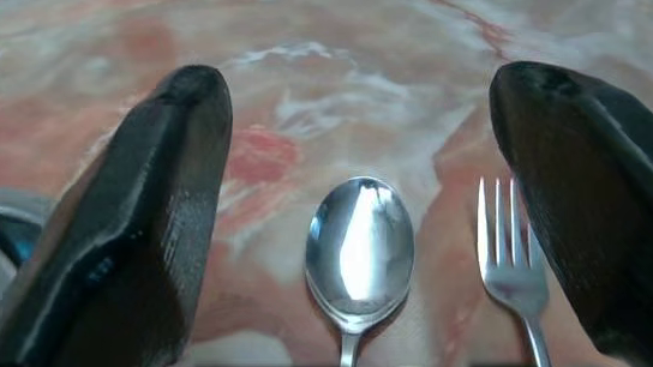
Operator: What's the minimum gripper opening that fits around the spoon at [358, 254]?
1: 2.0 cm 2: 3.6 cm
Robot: 2: 3.6 cm
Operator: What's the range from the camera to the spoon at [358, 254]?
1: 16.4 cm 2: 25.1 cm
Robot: 1: 16.4 cm
